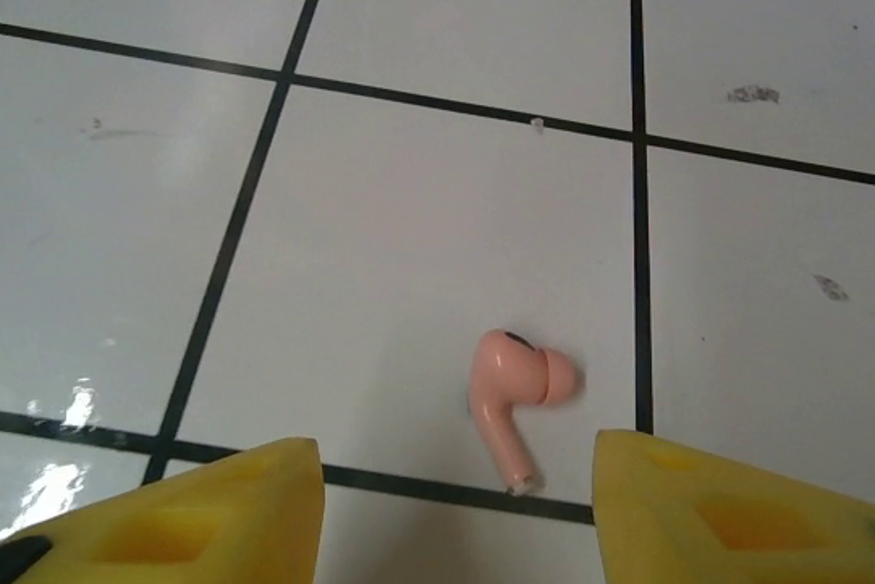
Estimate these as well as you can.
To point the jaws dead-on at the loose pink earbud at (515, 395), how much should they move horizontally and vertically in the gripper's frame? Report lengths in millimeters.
right by 14 millimeters, down by 21 millimeters

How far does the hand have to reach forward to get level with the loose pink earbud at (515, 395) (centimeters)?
4.0 centimeters

